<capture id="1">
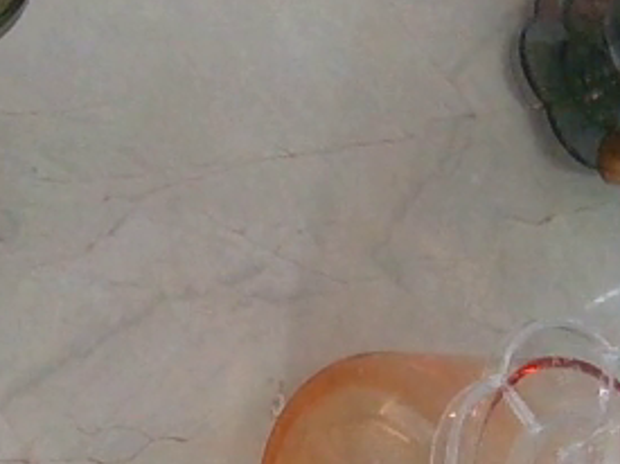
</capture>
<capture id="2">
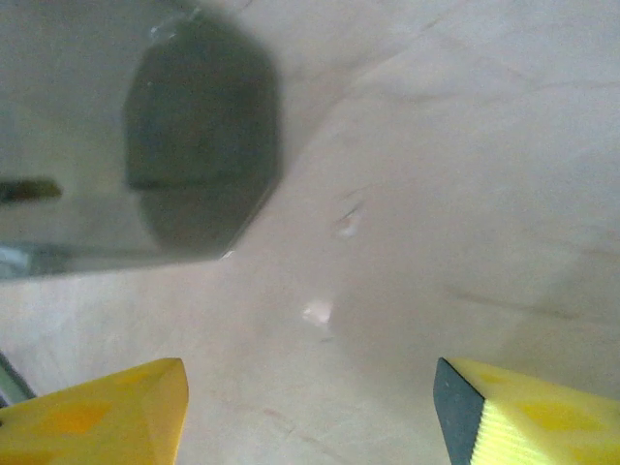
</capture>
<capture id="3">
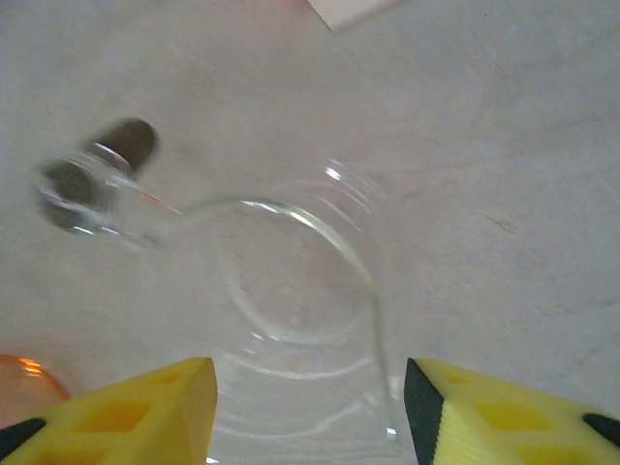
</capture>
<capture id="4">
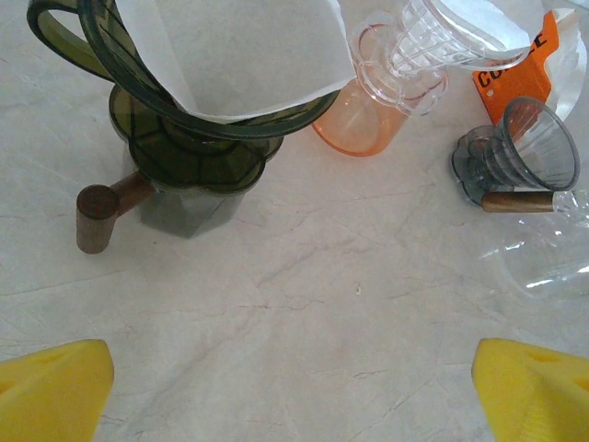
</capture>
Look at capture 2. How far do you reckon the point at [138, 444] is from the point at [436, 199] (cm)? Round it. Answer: 8 cm
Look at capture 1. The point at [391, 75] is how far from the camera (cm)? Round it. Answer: 37 cm
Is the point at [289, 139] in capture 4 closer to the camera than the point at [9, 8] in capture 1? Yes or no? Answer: no
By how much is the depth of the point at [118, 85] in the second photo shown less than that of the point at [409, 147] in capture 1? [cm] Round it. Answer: 20 cm
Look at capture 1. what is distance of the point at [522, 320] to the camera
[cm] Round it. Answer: 37 cm
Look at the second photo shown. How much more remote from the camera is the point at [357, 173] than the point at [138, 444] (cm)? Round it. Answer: 4 cm
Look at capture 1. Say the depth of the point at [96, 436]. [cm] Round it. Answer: 26 cm
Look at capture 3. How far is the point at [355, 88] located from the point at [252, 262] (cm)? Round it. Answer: 11 cm
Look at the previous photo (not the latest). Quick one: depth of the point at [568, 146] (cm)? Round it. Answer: 18 cm
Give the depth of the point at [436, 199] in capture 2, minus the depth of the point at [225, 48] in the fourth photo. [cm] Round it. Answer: -9 cm
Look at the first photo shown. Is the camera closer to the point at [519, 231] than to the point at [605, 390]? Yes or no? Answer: no
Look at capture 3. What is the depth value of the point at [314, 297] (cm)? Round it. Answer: 21 cm
